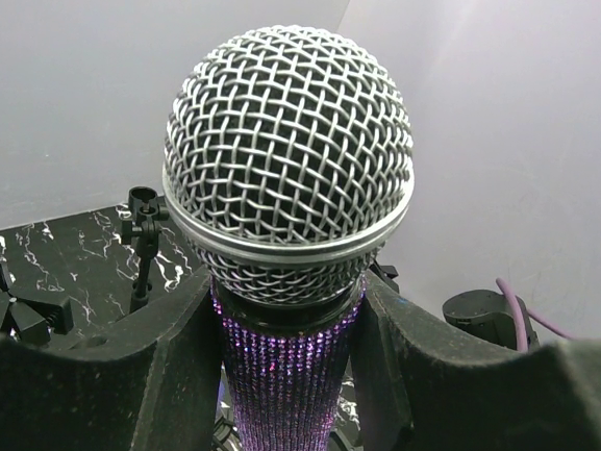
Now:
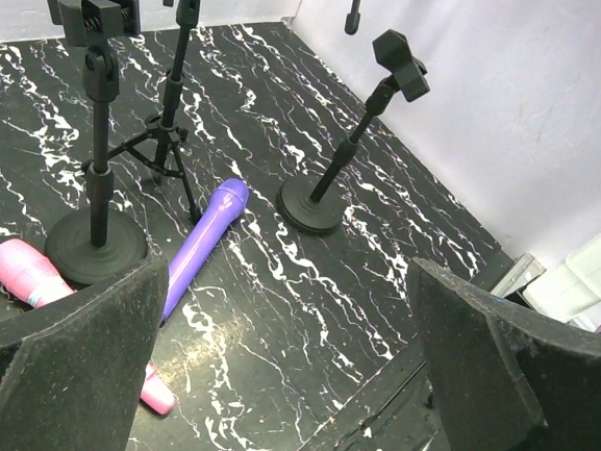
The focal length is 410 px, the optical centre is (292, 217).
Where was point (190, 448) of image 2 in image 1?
out of view
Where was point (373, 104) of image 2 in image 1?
hidden
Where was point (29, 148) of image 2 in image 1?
out of view
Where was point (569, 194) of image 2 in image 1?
hidden
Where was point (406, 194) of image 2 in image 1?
hidden
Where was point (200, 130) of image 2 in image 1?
hidden
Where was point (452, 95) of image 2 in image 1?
[438, 252]
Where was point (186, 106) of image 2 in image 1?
[167, 282]
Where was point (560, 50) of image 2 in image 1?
[539, 219]
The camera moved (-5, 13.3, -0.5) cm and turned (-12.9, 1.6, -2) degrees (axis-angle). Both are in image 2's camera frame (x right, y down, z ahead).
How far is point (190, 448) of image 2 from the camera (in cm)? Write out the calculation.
Same point in image 1: out of view, so can't triangulate
Depth by eye: about 39.9 cm
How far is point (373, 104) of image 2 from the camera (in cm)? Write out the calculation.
Same point in image 1: hidden, so can't triangulate
Depth by eye: about 48.4 cm
